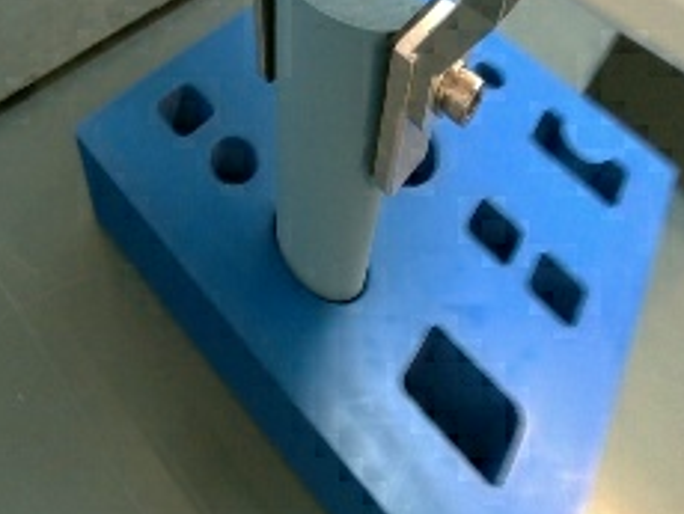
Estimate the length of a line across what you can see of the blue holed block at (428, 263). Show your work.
Actual span ≈ 24.5 cm
Edges: (248, 405), (612, 119)
Span in pixels = √((612 − 248)² + (405 − 119)²) = 463 px
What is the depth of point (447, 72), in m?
0.111
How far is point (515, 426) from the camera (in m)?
0.182
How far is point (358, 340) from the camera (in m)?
0.183
